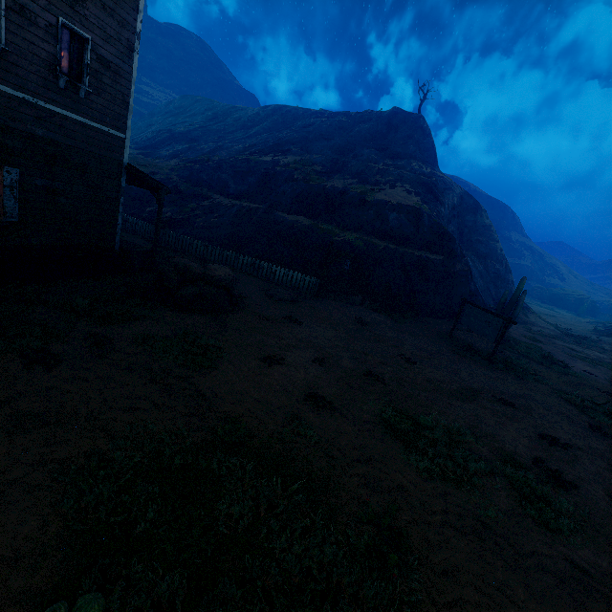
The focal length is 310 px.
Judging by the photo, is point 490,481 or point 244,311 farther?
point 244,311

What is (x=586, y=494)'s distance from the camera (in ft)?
21.6

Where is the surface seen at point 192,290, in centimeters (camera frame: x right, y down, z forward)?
(-387, -54, 1046)

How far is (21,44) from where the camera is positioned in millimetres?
7383

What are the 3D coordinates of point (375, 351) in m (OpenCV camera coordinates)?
(2.60, 1.70, 11.48)

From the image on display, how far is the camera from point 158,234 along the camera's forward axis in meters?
13.2

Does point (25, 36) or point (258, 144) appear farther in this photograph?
point (258, 144)

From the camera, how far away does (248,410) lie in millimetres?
6320

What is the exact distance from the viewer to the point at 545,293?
79.4 meters

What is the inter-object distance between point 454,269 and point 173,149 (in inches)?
1521

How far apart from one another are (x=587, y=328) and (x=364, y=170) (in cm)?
3533

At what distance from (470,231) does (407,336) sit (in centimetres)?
2893

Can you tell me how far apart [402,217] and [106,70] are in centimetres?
1879

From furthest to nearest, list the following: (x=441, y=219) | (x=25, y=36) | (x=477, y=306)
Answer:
1. (x=441, y=219)
2. (x=477, y=306)
3. (x=25, y=36)

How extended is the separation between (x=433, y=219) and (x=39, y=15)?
23.2m

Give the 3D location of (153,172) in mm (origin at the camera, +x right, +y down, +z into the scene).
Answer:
(-14330, -12533, 28750)

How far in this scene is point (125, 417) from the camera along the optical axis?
5219 millimetres

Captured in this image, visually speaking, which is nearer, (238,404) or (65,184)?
(238,404)

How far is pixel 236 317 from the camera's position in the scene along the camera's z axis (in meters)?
10.9

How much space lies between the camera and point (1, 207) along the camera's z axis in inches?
315

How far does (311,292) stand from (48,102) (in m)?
12.1

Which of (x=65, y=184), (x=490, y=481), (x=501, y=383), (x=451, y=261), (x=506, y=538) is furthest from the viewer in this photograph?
(x=451, y=261)

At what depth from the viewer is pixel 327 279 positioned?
18219 mm
